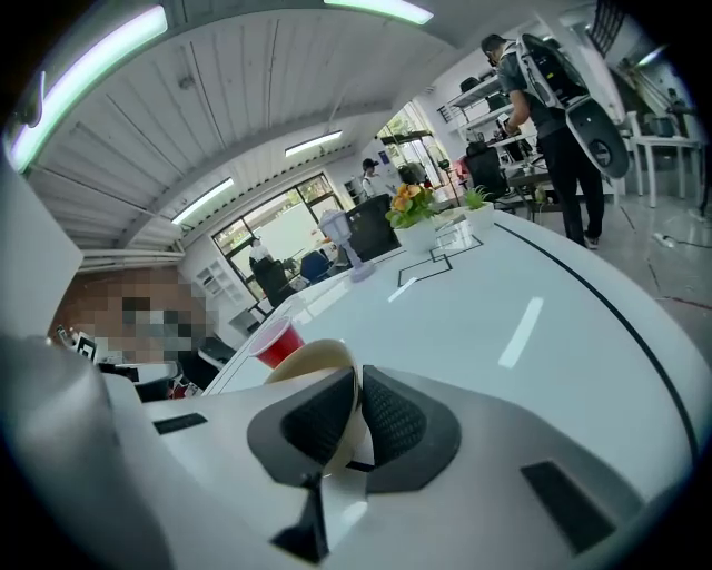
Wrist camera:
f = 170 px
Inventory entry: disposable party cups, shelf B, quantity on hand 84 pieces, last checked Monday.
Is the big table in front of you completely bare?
No, there are things on it.
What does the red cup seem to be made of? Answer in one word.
Plastic
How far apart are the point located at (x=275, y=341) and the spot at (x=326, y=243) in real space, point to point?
3.32 metres
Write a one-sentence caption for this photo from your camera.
A gripper reaches over a white table in a bright workshop where people are busy in the background.
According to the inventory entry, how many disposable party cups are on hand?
84 pieces
